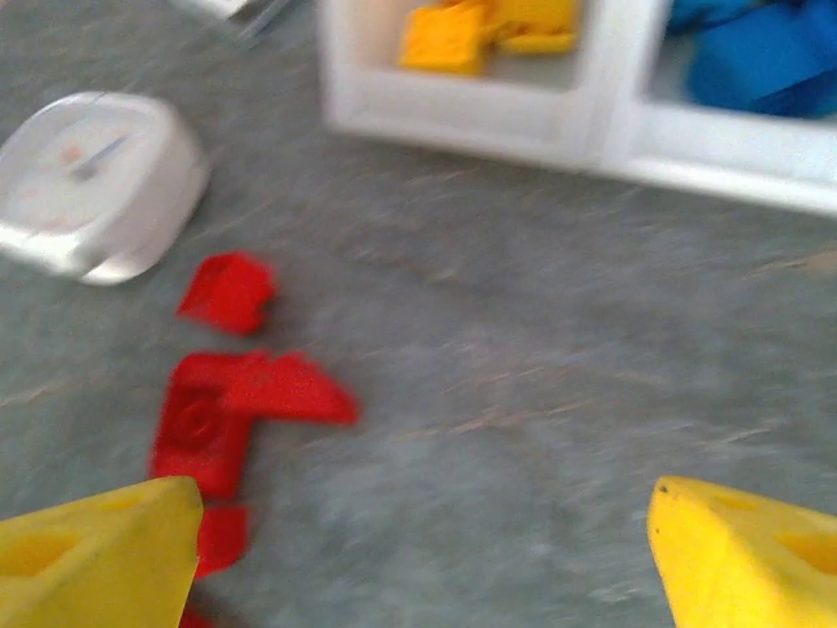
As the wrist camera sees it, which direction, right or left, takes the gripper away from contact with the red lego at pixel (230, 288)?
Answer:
Right
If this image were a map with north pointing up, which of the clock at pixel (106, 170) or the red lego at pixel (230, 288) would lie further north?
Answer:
The clock
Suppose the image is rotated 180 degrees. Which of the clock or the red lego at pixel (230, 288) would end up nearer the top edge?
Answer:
The red lego
